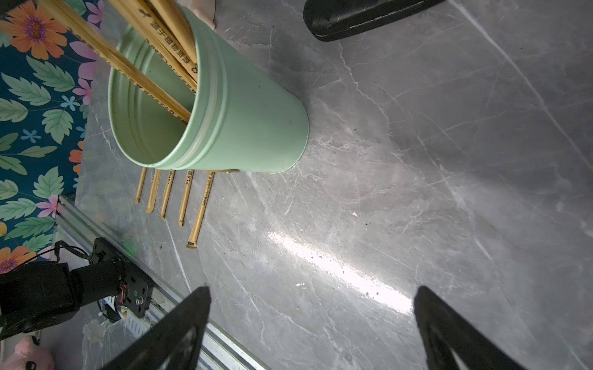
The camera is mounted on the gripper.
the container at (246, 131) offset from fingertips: 4.7 centimetres to the left, 4.7 centimetres up, 9.7 centimetres forward
